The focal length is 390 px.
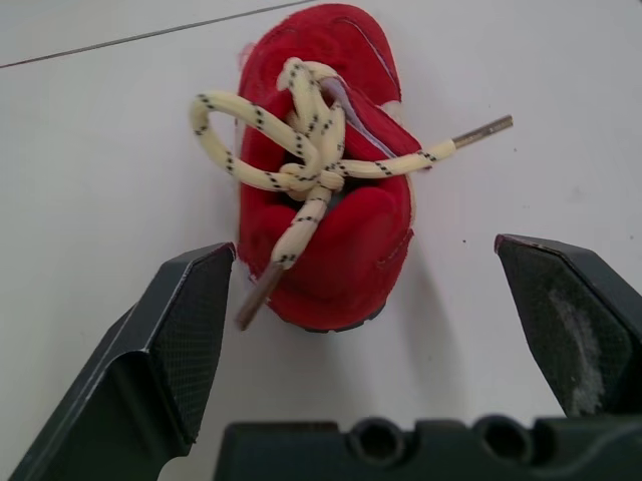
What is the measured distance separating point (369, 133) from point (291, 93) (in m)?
0.02

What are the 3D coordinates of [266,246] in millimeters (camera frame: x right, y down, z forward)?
(-14, 2, 100)

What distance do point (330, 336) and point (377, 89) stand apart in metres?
0.09

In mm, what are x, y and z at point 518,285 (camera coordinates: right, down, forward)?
(47, 11, 93)

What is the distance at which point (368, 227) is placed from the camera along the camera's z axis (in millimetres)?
96

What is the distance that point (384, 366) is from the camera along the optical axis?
13.0 centimetres

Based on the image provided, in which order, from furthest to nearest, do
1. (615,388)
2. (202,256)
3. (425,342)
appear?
(425,342) → (202,256) → (615,388)

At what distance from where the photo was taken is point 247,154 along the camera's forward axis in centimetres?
10.5

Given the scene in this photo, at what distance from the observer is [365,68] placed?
13.3 cm

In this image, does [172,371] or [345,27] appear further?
[345,27]

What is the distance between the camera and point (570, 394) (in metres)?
0.07

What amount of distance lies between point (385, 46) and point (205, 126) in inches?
3.09

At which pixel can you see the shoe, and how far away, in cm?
(332, 221), 9.5 cm

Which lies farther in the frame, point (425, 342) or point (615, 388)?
point (425, 342)

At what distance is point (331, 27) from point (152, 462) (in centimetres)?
13.3

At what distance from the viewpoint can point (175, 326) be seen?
67 millimetres

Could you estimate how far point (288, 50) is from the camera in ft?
0.45

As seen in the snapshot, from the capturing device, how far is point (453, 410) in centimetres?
12.3
